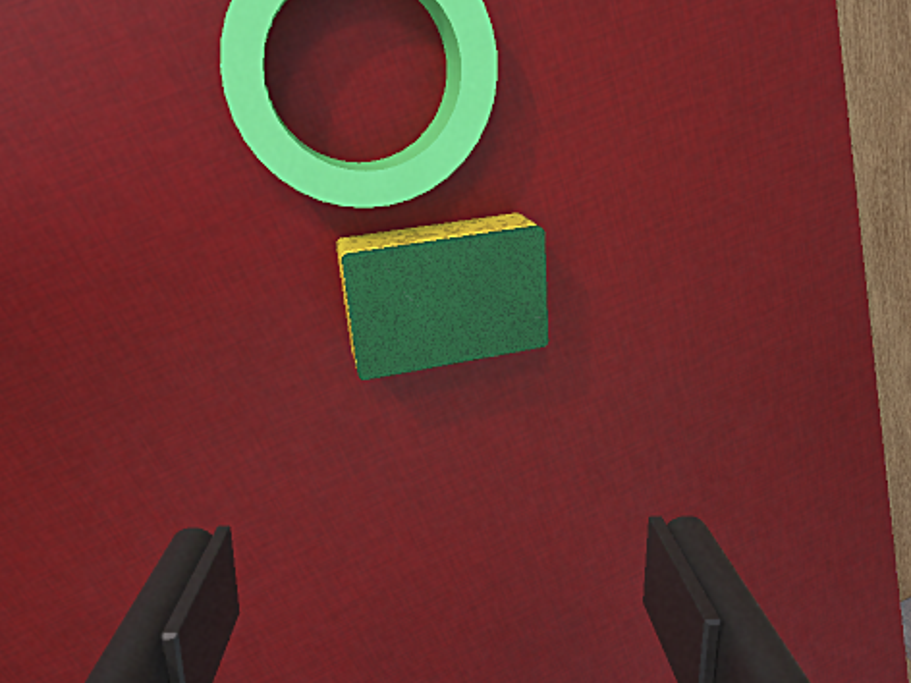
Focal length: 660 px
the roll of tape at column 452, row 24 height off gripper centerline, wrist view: 11 centimetres up
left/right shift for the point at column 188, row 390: 11 centimetres to the left
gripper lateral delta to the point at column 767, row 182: 17 centimetres to the right
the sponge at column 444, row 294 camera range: 28 centimetres
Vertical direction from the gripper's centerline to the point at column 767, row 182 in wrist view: up
